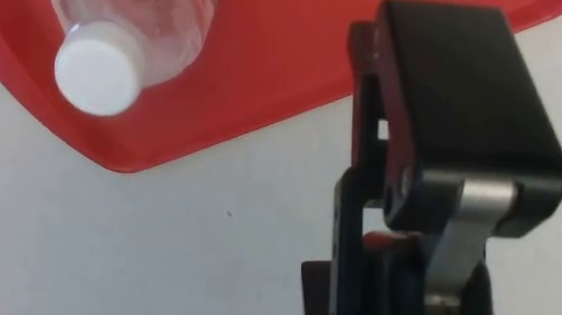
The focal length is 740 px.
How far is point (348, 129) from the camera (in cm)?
53.6
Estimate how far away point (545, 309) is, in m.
0.632
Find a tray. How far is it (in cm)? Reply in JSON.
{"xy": [273, 43], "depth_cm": 49.6}
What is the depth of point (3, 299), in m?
0.664
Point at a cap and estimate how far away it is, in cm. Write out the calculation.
Pixel: (98, 68)
Endpoints: (100, 22), (100, 115)
Apparent size = 115 - 22 = 93 px
Physical size ≈ 3.4 cm
Distance from the camera = focal length * physical size / apparent size = 740 * 3.4 / 93 = 27.1 cm
